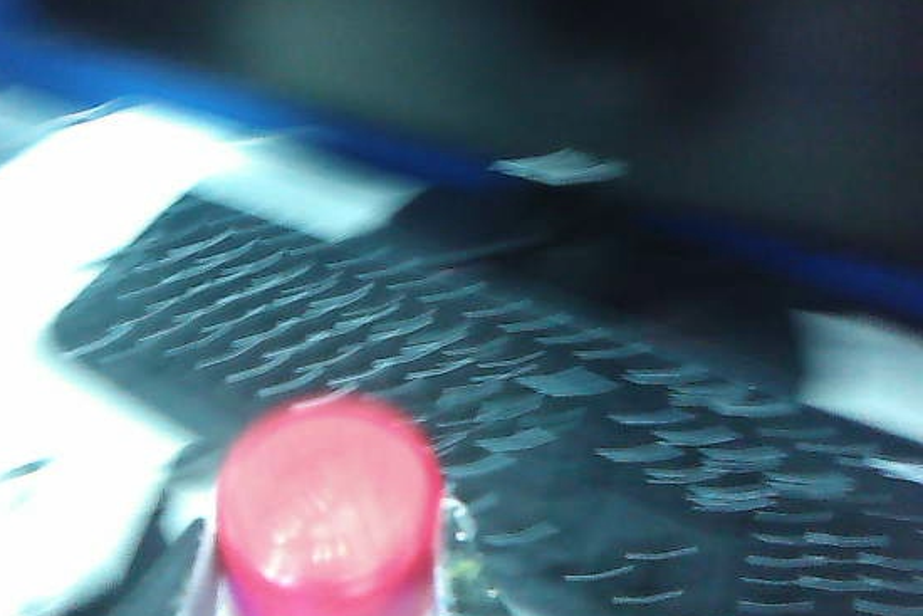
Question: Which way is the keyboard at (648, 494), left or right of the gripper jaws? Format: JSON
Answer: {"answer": "right"}

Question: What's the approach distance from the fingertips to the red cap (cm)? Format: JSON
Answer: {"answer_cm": 0.6}

